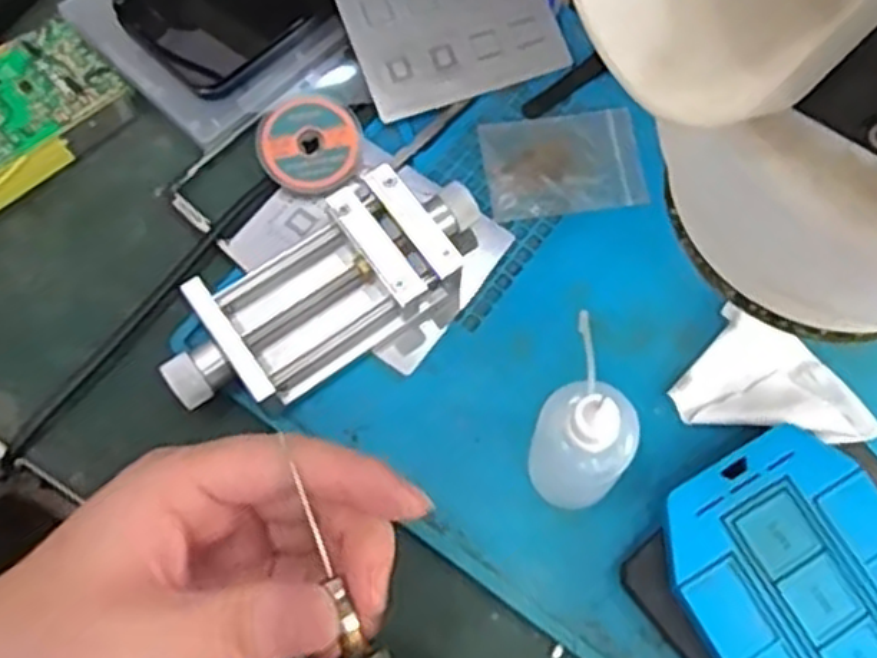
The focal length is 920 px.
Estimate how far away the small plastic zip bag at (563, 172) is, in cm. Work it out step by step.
Edge pixels: (484, 176), (639, 155)
Physical span: about 7.4 cm
Span in the image = sqrt((639 - 484)^2 + (176 - 155)^2) = 156 px
Depth = focal length * physical span / span in the image = 920 * 7.4 / 156 = 43.6 cm
